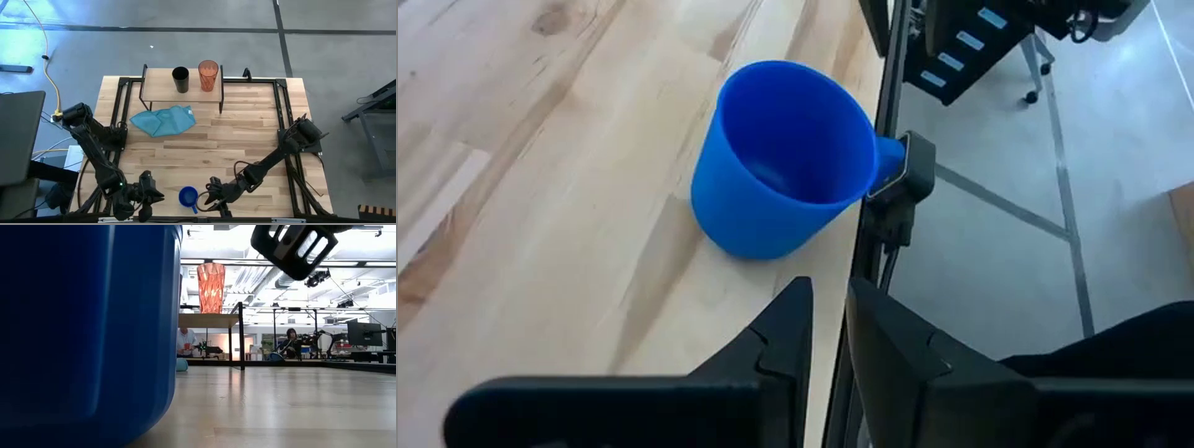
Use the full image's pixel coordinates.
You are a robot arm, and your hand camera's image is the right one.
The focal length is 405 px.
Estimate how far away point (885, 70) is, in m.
0.415
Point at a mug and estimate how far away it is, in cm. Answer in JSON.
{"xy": [776, 162], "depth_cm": 27.6}
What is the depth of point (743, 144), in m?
0.265
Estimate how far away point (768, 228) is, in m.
0.209
